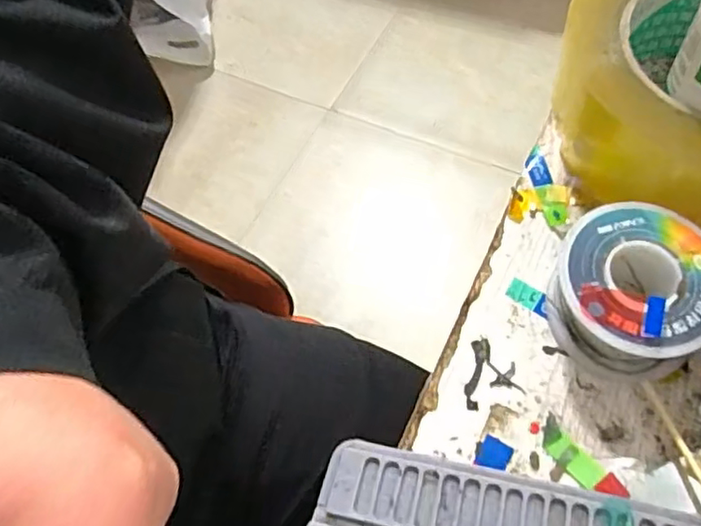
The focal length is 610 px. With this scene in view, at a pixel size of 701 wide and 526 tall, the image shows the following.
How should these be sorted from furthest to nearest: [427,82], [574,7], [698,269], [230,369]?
[427,82], [230,369], [574,7], [698,269]

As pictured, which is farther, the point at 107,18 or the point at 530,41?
the point at 530,41

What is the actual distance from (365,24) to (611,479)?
1.285 m

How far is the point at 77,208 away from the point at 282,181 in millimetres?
1018

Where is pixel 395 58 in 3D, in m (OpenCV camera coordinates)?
(0.096, -0.436, 1.259)

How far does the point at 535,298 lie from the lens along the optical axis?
0.735ft

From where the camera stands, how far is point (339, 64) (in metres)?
1.285

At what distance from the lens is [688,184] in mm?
212

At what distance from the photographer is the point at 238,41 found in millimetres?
1336

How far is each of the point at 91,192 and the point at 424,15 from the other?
1315 mm

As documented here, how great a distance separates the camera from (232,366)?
1.420ft

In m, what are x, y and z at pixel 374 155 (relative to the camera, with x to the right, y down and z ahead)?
(0.048, -0.212, 1.183)

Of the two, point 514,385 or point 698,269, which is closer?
point 698,269

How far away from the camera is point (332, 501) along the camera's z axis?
0.666 ft

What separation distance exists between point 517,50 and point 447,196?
374mm

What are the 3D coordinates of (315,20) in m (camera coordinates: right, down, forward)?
(-0.077, -0.548, 1.347)

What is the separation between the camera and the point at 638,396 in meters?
0.203

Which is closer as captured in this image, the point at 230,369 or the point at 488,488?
the point at 488,488

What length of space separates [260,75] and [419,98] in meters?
0.348

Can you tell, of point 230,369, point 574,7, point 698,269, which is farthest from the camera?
point 230,369

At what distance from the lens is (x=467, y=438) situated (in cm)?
20.6

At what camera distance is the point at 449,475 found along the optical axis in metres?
0.197

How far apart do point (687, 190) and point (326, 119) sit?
1.069 metres
